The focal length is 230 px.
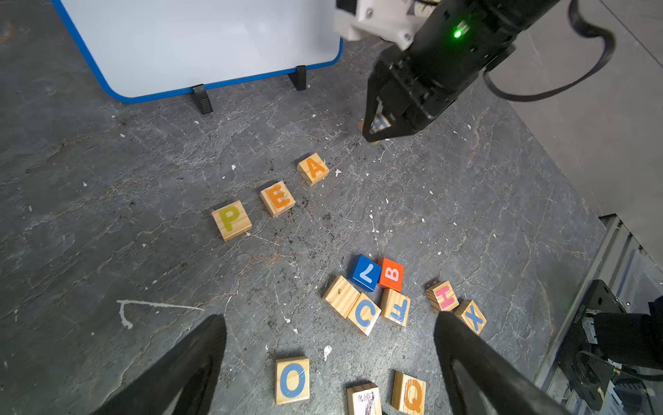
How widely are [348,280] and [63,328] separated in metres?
0.249

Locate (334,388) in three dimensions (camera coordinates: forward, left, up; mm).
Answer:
(227, -3, -174)

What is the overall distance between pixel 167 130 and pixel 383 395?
0.355 m

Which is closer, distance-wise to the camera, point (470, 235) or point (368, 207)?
point (368, 207)

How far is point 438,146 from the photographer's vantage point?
0.408 m

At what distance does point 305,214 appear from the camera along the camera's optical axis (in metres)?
0.283

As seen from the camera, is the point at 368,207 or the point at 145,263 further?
the point at 368,207

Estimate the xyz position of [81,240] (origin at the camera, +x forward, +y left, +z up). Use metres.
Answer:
(0.205, 0.221, -0.035)

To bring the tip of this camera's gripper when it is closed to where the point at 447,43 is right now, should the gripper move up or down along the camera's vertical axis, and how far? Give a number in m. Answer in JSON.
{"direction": "up", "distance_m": 0.154}

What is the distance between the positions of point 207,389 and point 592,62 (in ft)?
2.535

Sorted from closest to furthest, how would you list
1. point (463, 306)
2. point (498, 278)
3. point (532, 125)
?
point (463, 306), point (498, 278), point (532, 125)

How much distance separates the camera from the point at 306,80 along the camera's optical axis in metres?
0.360

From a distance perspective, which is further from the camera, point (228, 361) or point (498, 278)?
point (498, 278)

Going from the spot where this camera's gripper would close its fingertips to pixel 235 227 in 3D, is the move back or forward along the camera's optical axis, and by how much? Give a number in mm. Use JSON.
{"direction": "forward", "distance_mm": 142}

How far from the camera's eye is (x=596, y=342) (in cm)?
34.2

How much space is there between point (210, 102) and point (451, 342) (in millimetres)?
329

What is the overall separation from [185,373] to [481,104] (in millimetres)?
620

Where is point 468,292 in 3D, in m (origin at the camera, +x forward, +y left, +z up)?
(0.320, -0.190, -0.122)

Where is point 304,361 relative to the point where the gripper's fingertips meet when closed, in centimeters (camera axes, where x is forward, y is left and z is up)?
(12.0, 2.4, -9.1)

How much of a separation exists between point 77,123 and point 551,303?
2.160ft

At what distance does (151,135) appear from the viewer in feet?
0.838

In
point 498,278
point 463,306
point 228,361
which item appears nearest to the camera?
point 228,361

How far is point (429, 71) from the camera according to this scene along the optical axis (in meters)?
0.185

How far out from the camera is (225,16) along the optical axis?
0.249m

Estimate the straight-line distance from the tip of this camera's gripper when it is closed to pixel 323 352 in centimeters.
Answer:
17.0

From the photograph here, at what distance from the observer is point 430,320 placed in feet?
0.937

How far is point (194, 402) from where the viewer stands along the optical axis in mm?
79
